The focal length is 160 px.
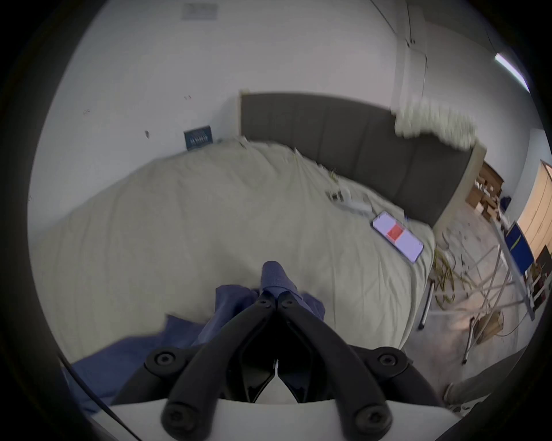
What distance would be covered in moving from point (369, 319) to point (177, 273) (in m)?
0.380

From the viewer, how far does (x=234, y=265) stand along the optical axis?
307 mm

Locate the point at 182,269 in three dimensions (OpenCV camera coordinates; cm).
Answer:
(-19.1, 9.9, 28.6)

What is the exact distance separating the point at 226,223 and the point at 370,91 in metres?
1.814

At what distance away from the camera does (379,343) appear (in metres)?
0.198

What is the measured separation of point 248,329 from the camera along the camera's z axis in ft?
0.215

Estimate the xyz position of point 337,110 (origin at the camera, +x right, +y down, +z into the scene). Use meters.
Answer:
(0.207, -0.381, 0.450)

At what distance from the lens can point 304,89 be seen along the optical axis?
114.4 cm

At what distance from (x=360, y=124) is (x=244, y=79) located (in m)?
0.896

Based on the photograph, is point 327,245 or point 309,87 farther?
point 309,87

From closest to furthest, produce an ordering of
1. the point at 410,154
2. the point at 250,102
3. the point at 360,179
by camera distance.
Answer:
the point at 410,154 < the point at 360,179 < the point at 250,102

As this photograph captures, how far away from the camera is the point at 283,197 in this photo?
1.522 ft

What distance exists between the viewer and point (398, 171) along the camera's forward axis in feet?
1.249

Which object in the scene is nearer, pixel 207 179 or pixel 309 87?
pixel 207 179

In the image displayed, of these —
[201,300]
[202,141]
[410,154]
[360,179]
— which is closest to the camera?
[201,300]

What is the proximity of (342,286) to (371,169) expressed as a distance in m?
0.381

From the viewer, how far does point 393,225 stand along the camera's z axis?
1.293 ft

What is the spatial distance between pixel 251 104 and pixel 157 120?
0.542 m

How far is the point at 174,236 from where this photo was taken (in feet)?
1.129

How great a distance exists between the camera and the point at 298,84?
3.547 feet

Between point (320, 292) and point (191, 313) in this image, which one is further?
point (320, 292)

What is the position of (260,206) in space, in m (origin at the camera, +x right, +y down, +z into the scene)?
(-0.042, -0.039, 0.432)

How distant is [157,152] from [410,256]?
123.0cm
